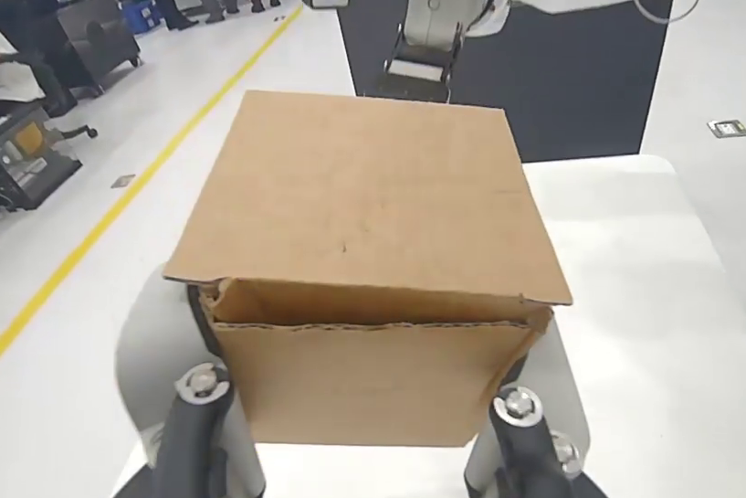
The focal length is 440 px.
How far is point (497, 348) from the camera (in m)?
0.098
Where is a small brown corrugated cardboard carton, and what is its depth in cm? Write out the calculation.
Location: (370, 255)
Edge pixels: (169, 261), (565, 284)
Apparent size = sqrt((565 - 169)**2 + (284 - 261)**2) = 397 px
Real size ~ 8.1 cm
Distance = focal length * real size / apparent size = 440 * 8.1 / 397 = 9.0 cm
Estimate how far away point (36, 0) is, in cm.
338.7
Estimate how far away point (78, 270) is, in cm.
196.0
